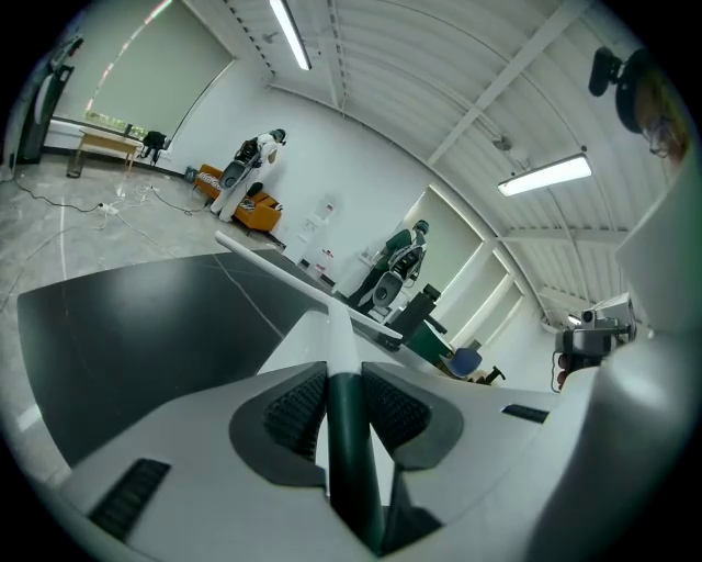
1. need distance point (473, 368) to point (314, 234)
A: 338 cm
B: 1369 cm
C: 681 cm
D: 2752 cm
A
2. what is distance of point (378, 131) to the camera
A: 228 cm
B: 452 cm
A
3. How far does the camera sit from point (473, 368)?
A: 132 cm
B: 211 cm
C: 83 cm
B
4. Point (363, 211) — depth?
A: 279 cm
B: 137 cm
A
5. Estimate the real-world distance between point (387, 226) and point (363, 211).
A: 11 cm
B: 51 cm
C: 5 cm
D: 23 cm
B
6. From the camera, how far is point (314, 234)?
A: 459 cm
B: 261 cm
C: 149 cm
B
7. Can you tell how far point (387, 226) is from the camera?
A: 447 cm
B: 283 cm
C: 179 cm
B
